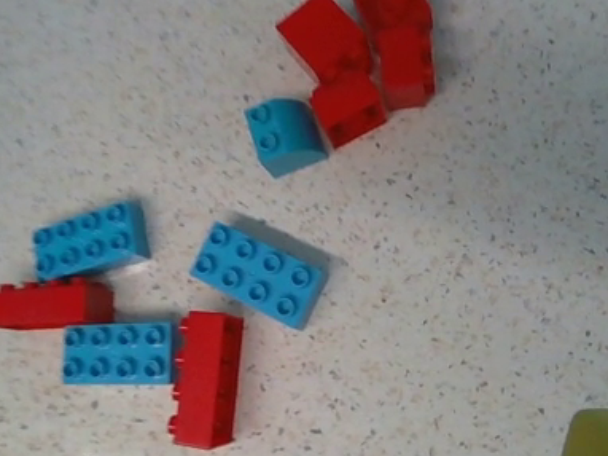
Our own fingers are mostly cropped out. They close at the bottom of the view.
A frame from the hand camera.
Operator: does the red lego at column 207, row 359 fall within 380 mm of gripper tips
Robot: Yes
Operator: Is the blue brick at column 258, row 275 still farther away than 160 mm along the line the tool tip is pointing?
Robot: Yes
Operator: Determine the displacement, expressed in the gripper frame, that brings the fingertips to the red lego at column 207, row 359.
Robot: The fingertips will meet the red lego at column 207, row 359 after a gripper-frame move of 20 mm to the left, 124 mm down and 168 mm forward.
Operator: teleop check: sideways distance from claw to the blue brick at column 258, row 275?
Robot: 5 mm to the right to line up with the blue brick at column 258, row 275.
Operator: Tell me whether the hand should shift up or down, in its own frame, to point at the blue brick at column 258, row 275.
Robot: In the tool frame, the vertical direction toward the blue brick at column 258, row 275 is down.
